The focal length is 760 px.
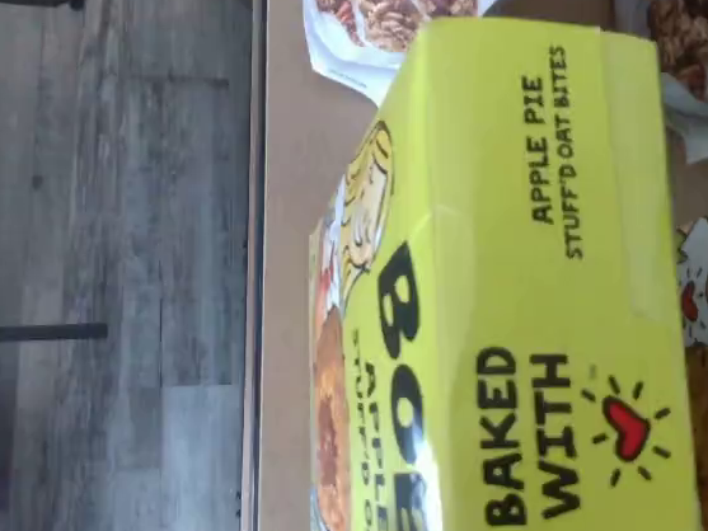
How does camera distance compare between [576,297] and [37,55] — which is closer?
[576,297]

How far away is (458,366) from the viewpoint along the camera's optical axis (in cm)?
12.8

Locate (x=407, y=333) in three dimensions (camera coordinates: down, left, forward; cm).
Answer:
(1.3, -1.0, 14.5)

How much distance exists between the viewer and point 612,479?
126 mm

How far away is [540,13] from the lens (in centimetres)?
33.6

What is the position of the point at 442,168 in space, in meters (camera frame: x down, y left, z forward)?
(-0.017, -0.016, 0.134)

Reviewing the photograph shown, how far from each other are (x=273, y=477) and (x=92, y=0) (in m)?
0.98

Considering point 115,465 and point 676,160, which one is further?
point 115,465

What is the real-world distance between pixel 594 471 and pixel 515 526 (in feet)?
0.05

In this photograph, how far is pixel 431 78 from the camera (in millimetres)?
137

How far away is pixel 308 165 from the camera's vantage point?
29.5 centimetres

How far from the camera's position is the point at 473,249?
0.432ft

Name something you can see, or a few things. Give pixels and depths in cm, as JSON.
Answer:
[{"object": "green box", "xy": [517, 330], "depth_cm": 12.9}, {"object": "top shelf", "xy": [294, 280], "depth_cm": 28.3}]

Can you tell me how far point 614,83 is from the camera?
139 mm

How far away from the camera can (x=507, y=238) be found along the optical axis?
0.13 metres

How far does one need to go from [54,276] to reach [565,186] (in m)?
0.94

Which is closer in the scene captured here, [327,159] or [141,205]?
[327,159]

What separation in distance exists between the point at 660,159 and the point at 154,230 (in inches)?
36.60
